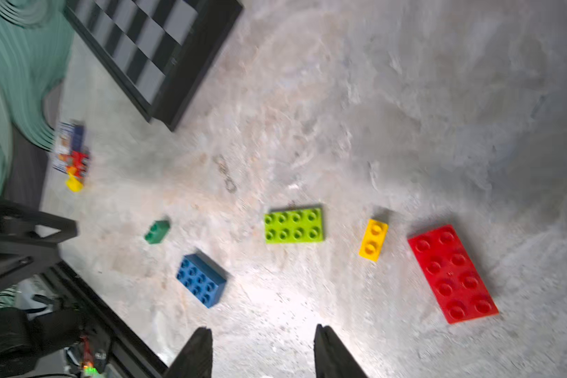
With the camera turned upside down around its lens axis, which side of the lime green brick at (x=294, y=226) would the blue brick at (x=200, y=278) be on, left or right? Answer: right
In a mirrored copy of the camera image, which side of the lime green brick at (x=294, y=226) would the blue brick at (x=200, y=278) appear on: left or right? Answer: right
